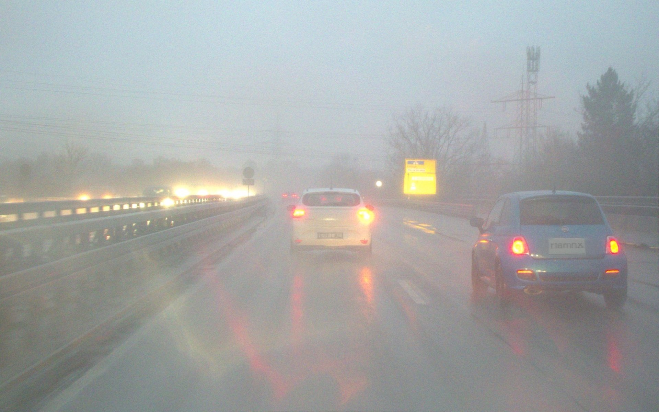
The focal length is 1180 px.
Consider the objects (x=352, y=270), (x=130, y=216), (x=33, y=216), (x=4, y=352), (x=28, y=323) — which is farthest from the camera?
(x=130, y=216)

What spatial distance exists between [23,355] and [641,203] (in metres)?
7.38

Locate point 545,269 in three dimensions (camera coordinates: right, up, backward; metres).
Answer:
(2.54, -0.78, -13.69)

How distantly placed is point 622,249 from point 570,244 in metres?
0.60

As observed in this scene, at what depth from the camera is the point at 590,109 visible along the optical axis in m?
13.7

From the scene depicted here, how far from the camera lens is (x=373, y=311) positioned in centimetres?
2334

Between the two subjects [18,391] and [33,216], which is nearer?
[18,391]

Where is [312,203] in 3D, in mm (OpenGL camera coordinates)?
(-288, -27, -23388)

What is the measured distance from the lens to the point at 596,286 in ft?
44.8

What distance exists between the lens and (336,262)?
23.5m

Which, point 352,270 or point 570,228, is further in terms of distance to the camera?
point 352,270

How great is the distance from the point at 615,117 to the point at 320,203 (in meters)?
10.5

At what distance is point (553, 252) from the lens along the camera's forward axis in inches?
540

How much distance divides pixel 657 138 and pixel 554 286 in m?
2.06

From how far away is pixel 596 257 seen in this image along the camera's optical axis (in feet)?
44.7

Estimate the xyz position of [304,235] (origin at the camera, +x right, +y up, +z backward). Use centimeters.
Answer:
(-45, -66, -2347)

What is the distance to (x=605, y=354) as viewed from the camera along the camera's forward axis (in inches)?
534

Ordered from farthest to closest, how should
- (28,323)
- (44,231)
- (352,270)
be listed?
(352,270) > (44,231) > (28,323)

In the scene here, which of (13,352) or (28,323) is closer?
(13,352)

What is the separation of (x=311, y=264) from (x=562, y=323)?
10.3 meters

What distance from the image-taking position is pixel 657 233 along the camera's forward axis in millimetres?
13688

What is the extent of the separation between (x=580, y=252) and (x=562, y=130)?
56.2 inches

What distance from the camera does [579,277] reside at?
13574 mm
